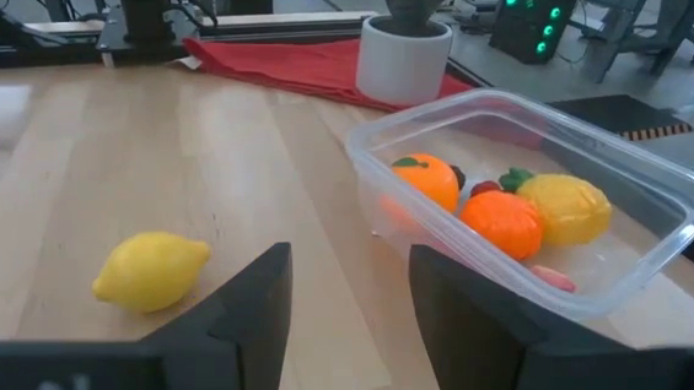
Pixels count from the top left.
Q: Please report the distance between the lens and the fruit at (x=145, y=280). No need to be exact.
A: 8 in
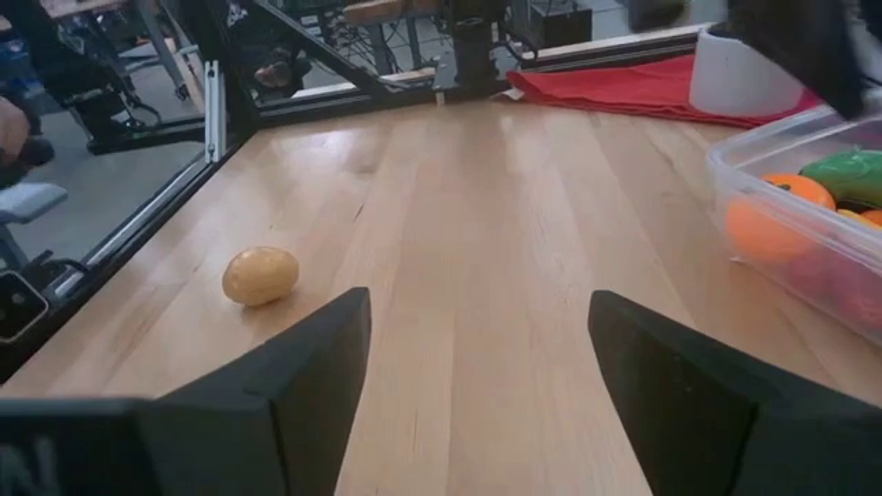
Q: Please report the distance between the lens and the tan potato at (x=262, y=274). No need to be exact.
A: 13 in
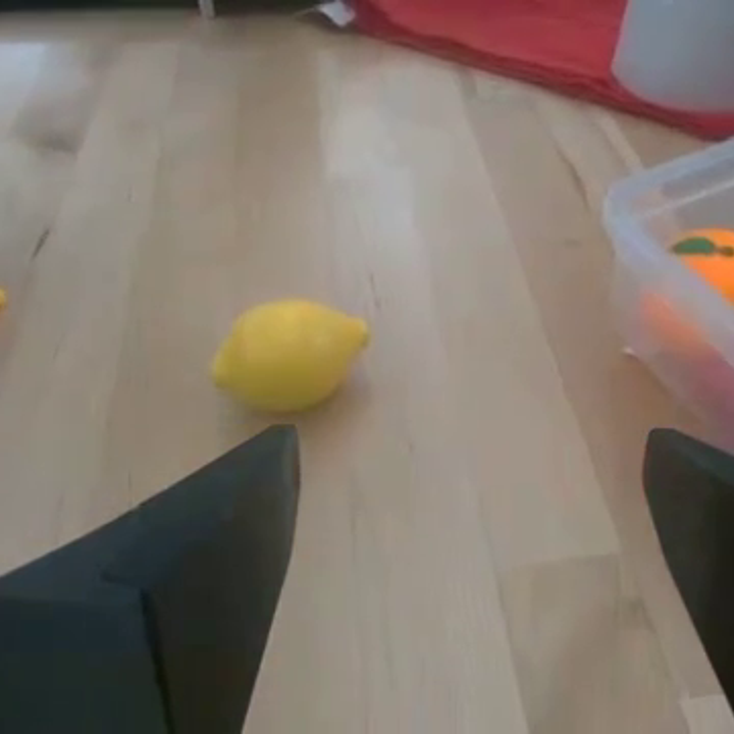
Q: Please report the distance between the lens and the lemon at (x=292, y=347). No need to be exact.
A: 10 in
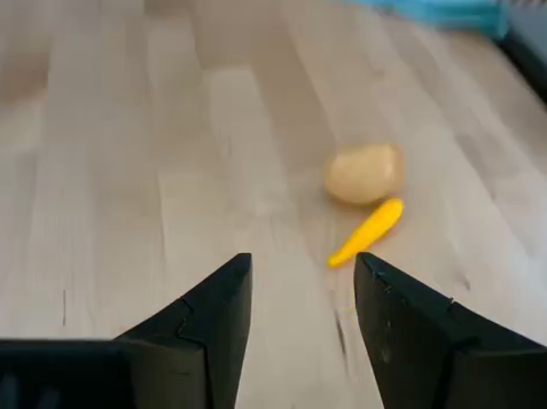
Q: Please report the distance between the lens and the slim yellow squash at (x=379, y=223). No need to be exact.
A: 10 in
